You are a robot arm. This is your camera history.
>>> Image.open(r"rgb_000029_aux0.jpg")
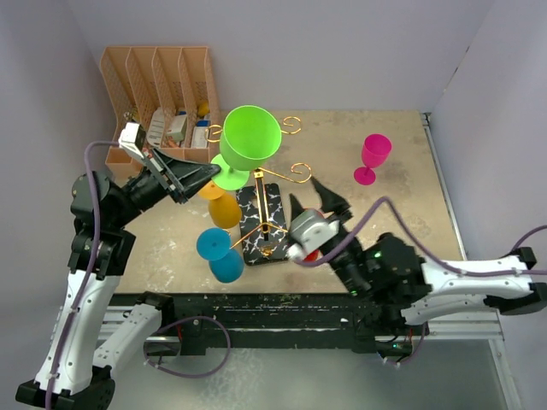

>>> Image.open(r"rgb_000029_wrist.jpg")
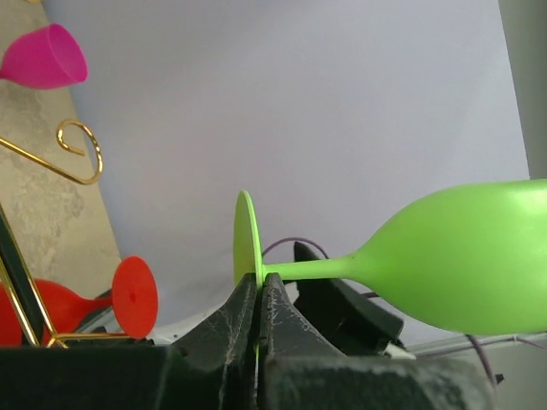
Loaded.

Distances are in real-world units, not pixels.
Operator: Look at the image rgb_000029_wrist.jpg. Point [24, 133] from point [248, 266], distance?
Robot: 68.5 cm
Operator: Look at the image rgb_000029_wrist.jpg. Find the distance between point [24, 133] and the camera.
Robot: 66.3 cm
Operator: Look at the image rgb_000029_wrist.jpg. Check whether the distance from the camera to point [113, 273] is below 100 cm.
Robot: yes
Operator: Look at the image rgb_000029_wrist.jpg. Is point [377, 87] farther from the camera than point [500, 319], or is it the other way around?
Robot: point [377, 87]
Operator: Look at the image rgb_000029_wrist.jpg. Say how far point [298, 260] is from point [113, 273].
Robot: 64.6 cm
